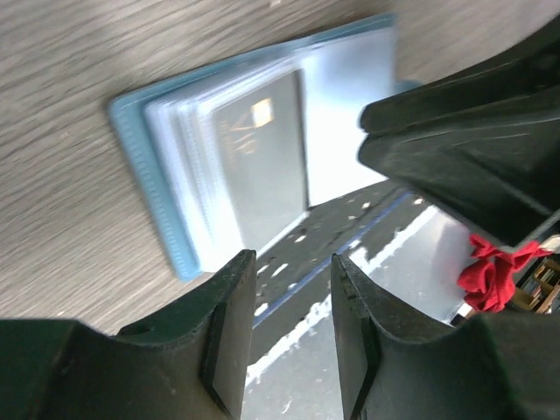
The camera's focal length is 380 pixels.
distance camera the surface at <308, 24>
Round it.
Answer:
Approximately 18 cm.
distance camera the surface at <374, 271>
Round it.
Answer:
Approximately 36 cm.
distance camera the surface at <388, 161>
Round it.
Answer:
Approximately 16 cm.
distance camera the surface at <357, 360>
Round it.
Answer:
Approximately 8 cm.
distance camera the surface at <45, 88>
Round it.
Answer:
Approximately 13 cm.
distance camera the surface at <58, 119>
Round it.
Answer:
Approximately 14 cm.
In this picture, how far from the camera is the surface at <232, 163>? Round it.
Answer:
Approximately 17 cm.
